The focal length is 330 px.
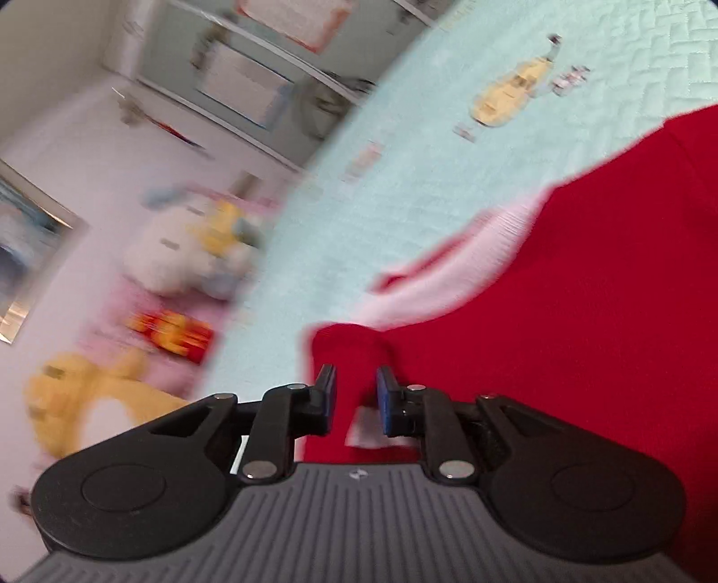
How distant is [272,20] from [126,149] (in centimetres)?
116.4

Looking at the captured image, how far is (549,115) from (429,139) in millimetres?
176

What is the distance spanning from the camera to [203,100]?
6.175 feet

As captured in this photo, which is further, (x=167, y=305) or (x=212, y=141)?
(x=212, y=141)

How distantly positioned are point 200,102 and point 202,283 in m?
1.585

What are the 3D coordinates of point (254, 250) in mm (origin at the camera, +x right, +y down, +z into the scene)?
(-388, -158, 1175)

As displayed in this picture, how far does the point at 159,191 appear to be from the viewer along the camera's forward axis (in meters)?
1.210

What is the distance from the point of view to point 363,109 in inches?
35.96

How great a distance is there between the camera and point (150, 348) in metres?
1.095

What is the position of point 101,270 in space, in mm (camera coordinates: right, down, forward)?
(-1203, -105, 1205)

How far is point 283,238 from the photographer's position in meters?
0.902

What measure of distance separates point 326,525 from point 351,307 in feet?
0.820

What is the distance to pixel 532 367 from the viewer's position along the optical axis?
122mm

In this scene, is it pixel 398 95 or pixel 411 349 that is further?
pixel 398 95

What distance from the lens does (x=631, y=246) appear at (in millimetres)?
97

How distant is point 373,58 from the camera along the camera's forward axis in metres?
1.603

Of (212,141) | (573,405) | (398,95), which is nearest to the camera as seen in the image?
(573,405)
